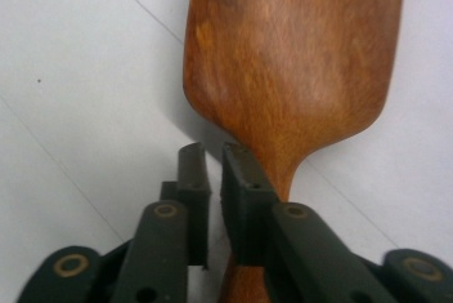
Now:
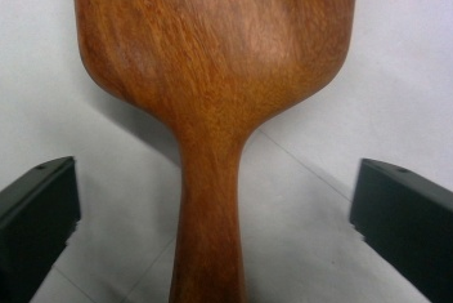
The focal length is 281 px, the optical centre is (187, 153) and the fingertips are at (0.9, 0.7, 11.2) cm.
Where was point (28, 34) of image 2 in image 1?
[129, 60]
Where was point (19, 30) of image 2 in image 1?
[122, 56]
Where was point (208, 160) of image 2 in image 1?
[271, 174]
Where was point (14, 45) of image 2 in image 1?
[116, 67]
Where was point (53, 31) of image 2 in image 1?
[148, 60]
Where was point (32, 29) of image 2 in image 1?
[132, 56]
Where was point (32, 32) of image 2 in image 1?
[132, 59]
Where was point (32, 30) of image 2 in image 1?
[132, 57]
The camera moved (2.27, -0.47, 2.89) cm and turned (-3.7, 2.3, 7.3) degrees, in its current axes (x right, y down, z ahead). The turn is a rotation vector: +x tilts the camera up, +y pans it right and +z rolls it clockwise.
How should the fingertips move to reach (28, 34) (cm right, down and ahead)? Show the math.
In image 1: (129, 60)
Lens distortion: small
With the camera's turn undone = (129, 60) rotated by (3.7, -2.3, -7.3) degrees = (103, 48)
Parallax in x = 103 - 28 = 75 px
Pixels from centre = 103 - 187 = -84 px
Depth = (focal length · move right - pixels from centre · move ahead) / parallax = (281 · 2.27 - (-84) · 2.89) / 75 = (637.87 - (-242.76)) / 75 = 880.63 / 75 = 11.7 cm
Right of the camera = (x - centre x) · depth / focal length = (28 - 187) · 11.7 / 281 = -6.6 cm
Down from the camera = (y - centre y) · depth / focal length = (34 - 153) · 11.7 / 281 = -5.0 cm
From the fingertips = (right, down, depth) - fingertips = (-6.6, -5.0, 11.7) - (0.9, 0.7, 11.2) = (-7.5, -5.7, 0.5) cm
Is that point where the fingertips would close? no
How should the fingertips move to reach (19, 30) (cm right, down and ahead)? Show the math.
In image 1: (122, 56)
Lens distortion: small
With the camera's turn undone = (122, 56) rotated by (3.7, -2.3, -7.3) degrees = (95, 44)
Parallax in x = 95 - 19 = 76 px
Pixels from centre = 95 - 187 = -92 px
Depth = (focal length · move right - pixels from centre · move ahead) / parallax = (281 · 2.27 - (-92) · 2.89) / 76 = (637.87 - (-265.88)) / 76 = 903.75 / 76 = 11.9 cm
Right of the camera = (x - centre x) · depth / focal length = (19 - 187) · 11.9 / 281 = -7.1 cm
Down from the camera = (y - centre y) · depth / focal length = (30 - 153) · 11.9 / 281 = -5.2 cm
From the fingertips = (right, down, depth) - fingertips = (-7.1, -5.2, 11.9) - (0.9, 0.7, 11.2) = (-8.0, -5.9, 0.7) cm
Is that point where the fingertips would close? no
